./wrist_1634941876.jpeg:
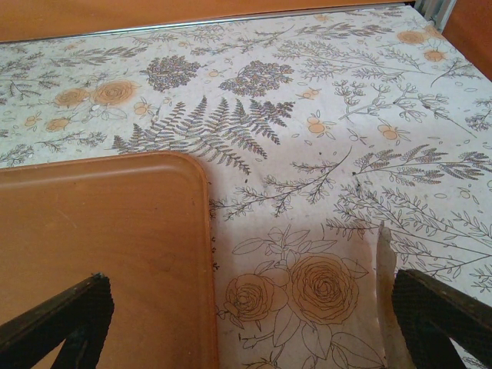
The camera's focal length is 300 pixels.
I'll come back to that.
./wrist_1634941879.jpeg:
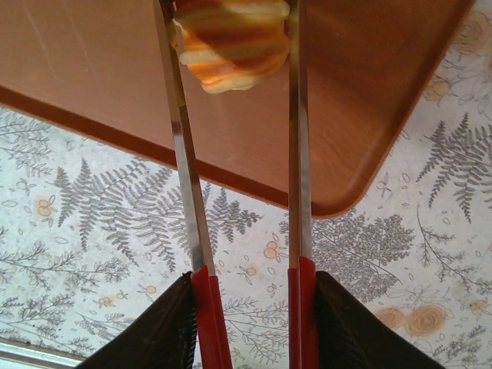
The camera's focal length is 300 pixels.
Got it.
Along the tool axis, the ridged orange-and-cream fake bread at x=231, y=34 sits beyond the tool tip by 0.084 metres.
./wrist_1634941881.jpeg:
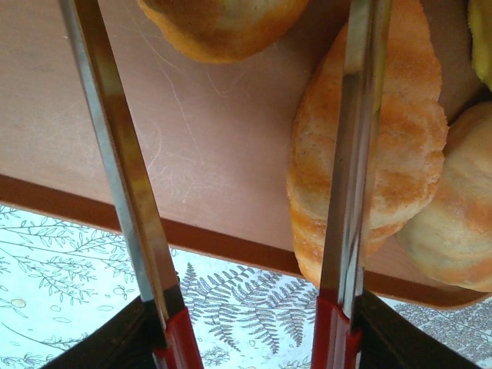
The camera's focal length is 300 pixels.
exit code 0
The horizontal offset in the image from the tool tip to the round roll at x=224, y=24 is 0.009 metres to the left.
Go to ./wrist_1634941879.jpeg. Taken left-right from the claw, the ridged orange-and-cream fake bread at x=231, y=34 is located 0.009 metres to the left.
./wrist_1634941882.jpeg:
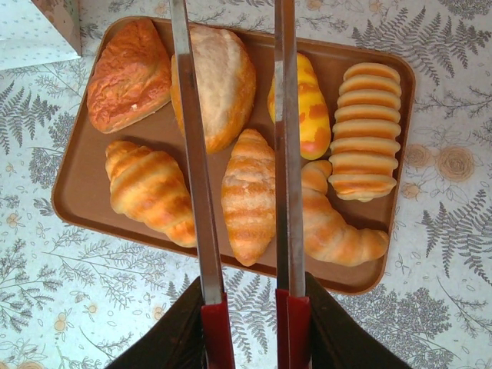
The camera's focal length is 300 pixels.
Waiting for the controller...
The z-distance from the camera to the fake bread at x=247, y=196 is 0.286 metres.
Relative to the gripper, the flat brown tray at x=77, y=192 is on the left.
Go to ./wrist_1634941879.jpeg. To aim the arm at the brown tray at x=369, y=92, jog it 0.083 metres to the right and 0.037 metres up.
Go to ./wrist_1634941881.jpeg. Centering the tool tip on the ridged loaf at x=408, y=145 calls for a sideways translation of 0.058 metres to the right.
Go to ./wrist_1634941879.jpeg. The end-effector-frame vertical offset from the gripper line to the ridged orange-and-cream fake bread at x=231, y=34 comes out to 0.073 metres up.
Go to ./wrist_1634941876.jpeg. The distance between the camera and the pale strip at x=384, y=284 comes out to 0.162 metres.
